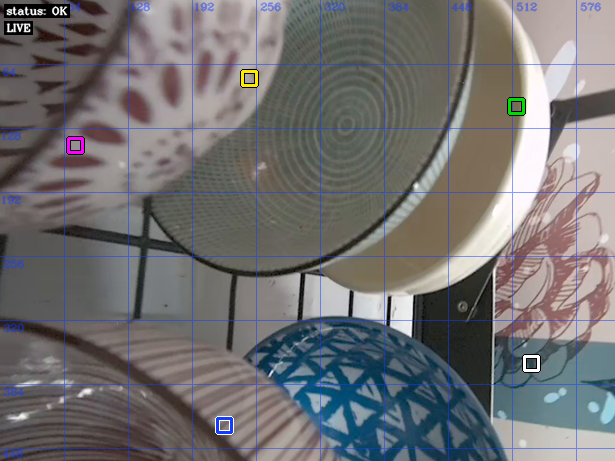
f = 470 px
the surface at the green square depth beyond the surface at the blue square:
7cm
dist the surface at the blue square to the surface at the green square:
12cm
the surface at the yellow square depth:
9cm
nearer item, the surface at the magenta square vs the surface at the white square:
the surface at the magenta square
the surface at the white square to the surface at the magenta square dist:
51cm
